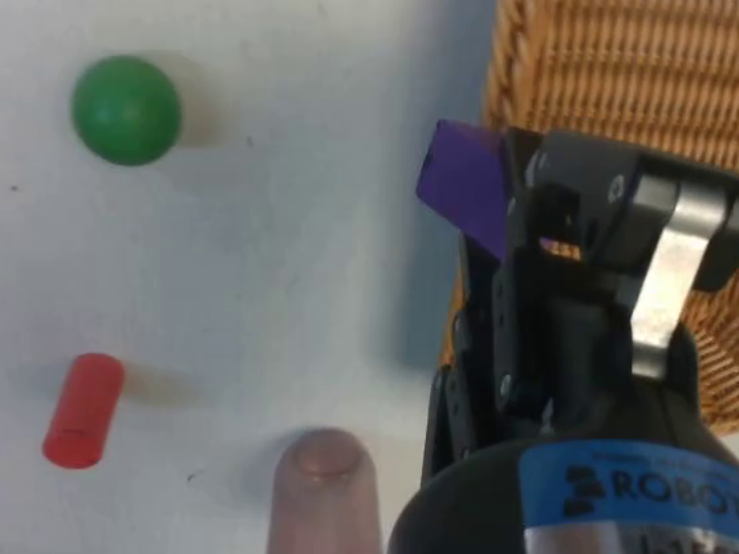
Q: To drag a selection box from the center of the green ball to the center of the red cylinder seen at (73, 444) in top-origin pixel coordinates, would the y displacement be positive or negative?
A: positive
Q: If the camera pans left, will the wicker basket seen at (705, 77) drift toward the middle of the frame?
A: no
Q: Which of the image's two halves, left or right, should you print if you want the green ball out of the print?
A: right
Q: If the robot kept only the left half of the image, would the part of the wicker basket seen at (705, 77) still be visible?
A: no
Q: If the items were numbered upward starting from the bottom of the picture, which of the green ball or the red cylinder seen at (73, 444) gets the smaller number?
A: the red cylinder
